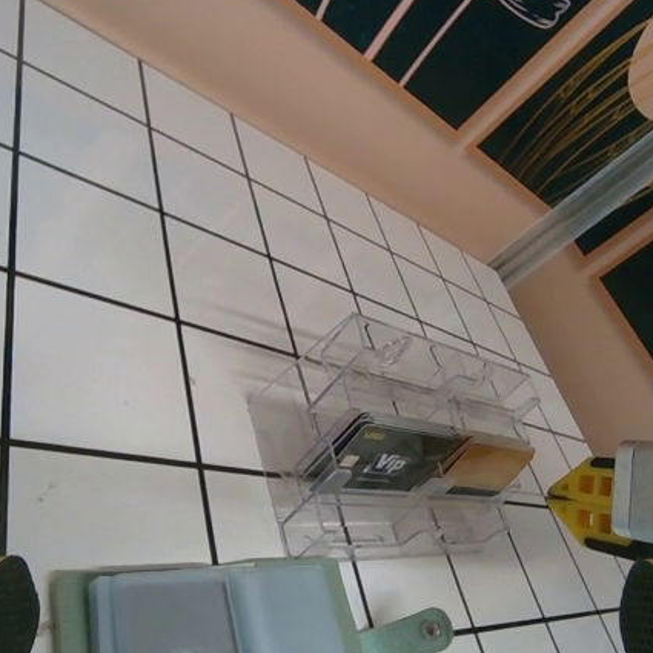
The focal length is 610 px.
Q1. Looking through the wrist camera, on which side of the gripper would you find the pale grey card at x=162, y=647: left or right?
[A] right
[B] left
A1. B

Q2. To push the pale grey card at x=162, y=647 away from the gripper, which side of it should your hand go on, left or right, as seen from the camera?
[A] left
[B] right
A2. B

